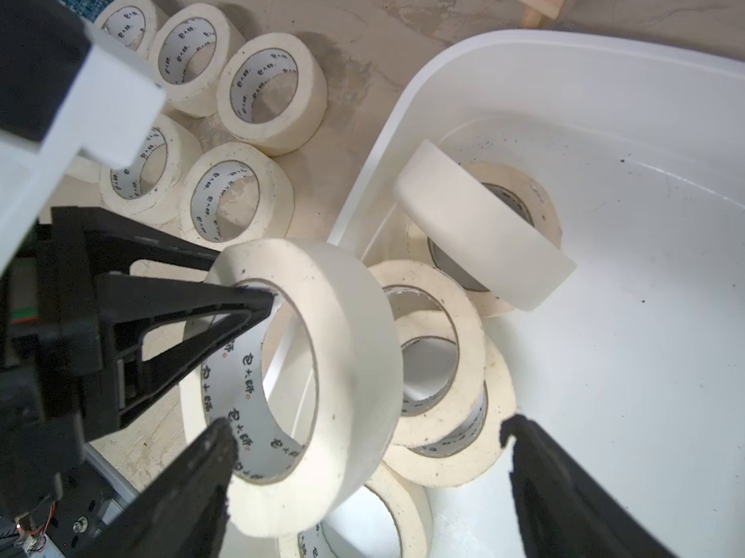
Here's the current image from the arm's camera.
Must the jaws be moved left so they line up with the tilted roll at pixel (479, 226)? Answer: No
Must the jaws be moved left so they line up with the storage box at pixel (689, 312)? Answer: No
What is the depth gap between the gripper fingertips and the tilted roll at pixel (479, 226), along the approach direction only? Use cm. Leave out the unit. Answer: 10.0
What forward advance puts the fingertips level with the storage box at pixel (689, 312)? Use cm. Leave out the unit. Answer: 15.2
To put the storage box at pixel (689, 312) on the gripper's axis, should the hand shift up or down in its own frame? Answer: down
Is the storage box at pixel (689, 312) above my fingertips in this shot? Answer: Yes
